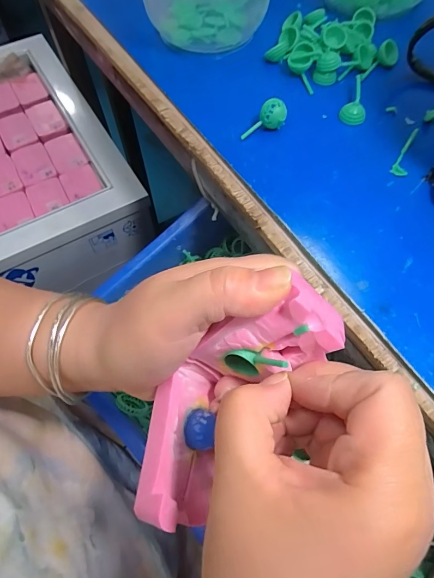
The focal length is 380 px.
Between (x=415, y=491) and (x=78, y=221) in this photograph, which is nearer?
(x=415, y=491)

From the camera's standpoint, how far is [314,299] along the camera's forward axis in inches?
6.12

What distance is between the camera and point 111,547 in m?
0.25

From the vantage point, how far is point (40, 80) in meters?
0.60

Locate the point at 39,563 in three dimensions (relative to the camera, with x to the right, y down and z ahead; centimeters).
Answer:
(-9.4, 14.5, 19.7)

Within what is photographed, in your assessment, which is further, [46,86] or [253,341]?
[46,86]

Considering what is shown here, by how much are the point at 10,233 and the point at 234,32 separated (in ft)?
1.06

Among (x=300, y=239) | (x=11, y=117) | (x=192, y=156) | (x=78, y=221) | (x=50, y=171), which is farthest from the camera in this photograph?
(x=11, y=117)

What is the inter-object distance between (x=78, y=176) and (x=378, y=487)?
1.657 feet

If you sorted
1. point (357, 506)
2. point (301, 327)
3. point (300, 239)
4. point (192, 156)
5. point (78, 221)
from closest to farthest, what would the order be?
point (357, 506)
point (301, 327)
point (300, 239)
point (192, 156)
point (78, 221)

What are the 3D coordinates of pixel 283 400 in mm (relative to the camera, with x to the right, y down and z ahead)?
(25, 42, 142)

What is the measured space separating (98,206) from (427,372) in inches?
15.38

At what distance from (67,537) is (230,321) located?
0.601 feet

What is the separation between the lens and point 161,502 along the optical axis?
0.16 m

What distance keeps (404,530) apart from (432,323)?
0.14 m

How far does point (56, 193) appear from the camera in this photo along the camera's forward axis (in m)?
0.49

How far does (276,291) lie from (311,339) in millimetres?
27

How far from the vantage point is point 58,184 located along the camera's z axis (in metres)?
0.50

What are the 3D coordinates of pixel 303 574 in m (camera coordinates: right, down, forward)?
(0.024, 0.081, 0.106)

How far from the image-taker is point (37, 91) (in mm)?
584

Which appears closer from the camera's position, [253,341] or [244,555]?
[244,555]

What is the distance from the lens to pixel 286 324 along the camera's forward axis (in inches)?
6.00

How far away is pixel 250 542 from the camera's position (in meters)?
0.11
